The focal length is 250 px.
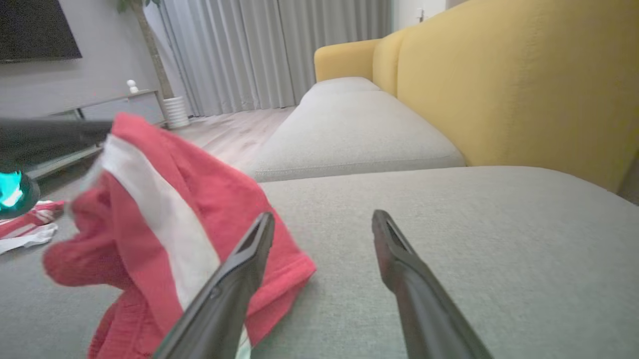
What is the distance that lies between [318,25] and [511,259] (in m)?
3.761

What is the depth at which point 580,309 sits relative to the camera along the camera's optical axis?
17.2 cm

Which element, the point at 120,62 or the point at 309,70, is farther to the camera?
the point at 309,70

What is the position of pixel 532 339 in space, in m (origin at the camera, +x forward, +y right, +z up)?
(0.160, 0.144, -0.095)

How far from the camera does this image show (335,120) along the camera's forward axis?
2.700ft

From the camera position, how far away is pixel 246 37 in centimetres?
325.8

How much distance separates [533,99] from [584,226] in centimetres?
31.4

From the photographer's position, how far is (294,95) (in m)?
3.594

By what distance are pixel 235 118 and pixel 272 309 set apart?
3.451 m

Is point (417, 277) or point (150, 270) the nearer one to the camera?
point (417, 277)

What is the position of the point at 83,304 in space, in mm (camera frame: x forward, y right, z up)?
(226, -227, -101)

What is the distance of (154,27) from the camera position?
9.951 feet

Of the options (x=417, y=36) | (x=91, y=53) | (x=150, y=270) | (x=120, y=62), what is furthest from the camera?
(x=120, y=62)

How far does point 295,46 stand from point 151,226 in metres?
3.784

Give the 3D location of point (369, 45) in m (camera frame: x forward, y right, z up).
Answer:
(2.418, 0.491, 1.534)

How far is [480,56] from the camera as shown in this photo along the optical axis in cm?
53.7

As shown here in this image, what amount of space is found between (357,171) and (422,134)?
0.722 feet

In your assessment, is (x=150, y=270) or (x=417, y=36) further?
(x=417, y=36)

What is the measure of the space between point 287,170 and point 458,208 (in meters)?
0.399

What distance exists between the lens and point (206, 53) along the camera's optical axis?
11.036 feet

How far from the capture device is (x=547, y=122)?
45.3 centimetres

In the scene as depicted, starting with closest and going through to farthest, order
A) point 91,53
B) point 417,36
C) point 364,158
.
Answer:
point 364,158 < point 417,36 < point 91,53

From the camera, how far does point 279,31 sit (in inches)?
126.41
